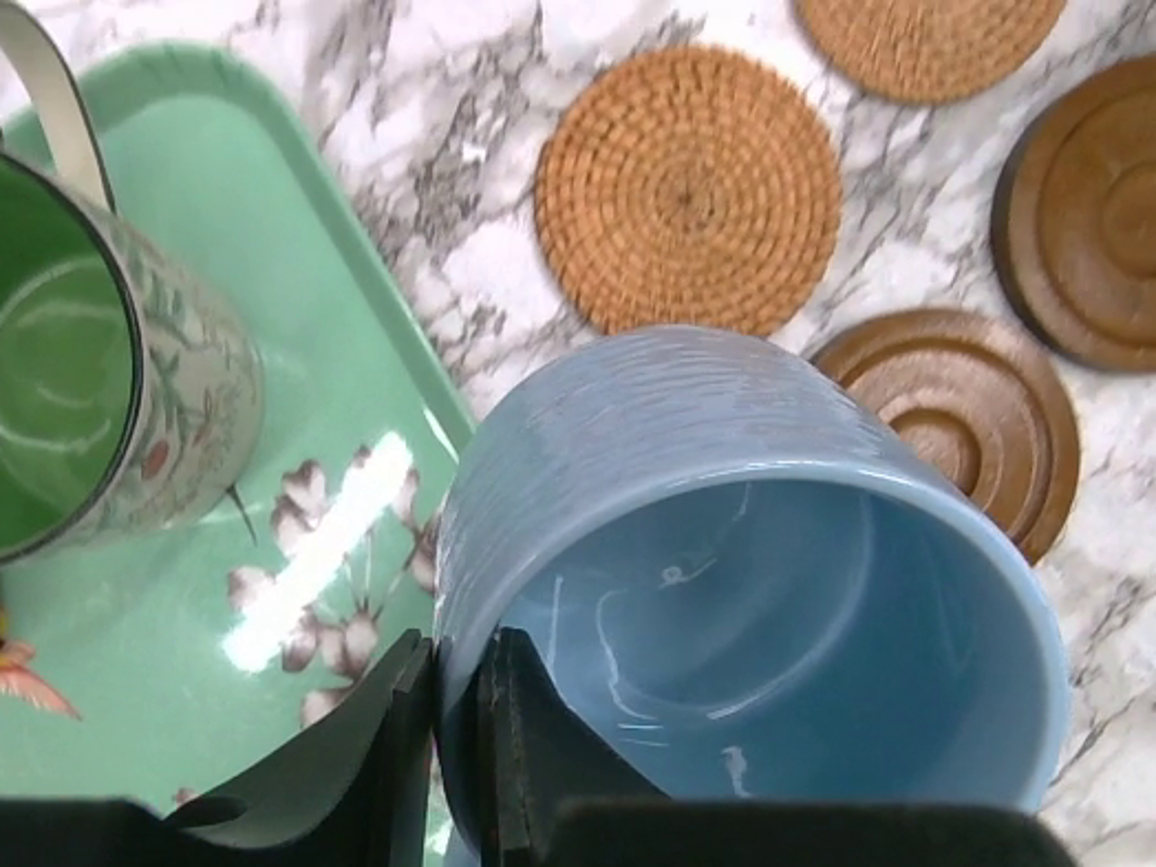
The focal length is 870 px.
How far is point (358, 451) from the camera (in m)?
0.310
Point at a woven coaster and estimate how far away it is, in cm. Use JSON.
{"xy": [687, 204], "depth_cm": 30.2}
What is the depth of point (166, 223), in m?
0.301
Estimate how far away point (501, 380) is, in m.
0.311
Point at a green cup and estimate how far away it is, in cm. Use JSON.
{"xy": [16, 384], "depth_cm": 29.6}
